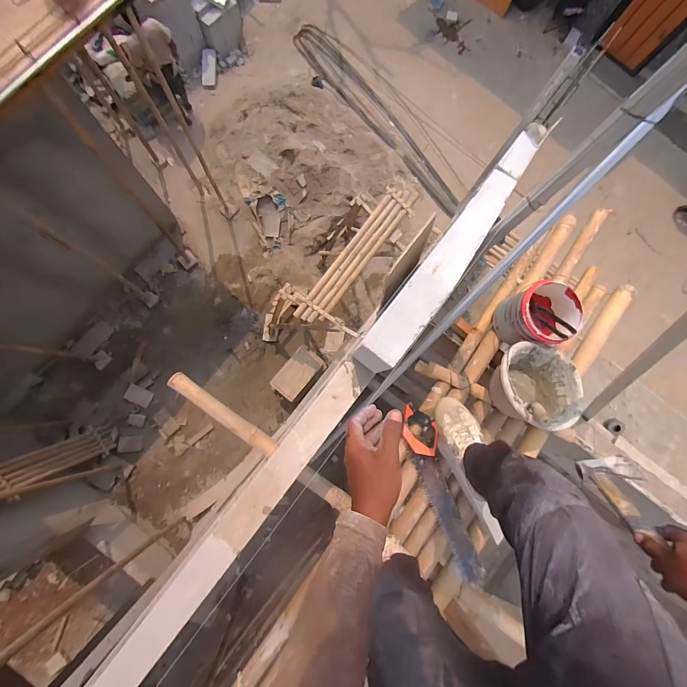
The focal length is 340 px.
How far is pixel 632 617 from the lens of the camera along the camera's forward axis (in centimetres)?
36.8

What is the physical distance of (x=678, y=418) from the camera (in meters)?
1.776

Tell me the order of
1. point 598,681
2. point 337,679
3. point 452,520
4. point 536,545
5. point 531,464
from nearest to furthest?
point 337,679
point 598,681
point 536,545
point 531,464
point 452,520

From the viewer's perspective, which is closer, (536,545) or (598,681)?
(598,681)

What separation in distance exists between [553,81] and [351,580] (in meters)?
1.355

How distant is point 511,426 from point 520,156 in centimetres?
84.5

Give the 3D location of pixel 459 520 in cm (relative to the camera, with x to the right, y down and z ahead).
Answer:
(36.2, 55.4, 106.7)

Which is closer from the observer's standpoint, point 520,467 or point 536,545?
point 536,545

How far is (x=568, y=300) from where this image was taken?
3.433 ft

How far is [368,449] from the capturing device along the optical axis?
43.5 centimetres

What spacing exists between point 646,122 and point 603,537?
525 mm

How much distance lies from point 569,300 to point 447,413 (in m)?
0.535

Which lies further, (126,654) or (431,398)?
(431,398)

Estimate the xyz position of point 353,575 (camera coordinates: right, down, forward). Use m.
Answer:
(0.011, 0.245, 0.359)

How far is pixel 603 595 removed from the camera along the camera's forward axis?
1.263 ft

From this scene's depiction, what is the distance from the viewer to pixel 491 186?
2.894 feet

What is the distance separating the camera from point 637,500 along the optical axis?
3.912ft

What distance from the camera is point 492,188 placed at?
87.8cm

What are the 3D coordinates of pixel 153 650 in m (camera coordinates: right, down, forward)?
(-0.388, 0.626, 0.696)

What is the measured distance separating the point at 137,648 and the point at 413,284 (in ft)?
3.058

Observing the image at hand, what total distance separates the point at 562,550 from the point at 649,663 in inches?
4.36

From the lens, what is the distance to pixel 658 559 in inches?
18.15

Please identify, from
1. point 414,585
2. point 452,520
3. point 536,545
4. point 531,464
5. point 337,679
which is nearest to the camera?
point 337,679
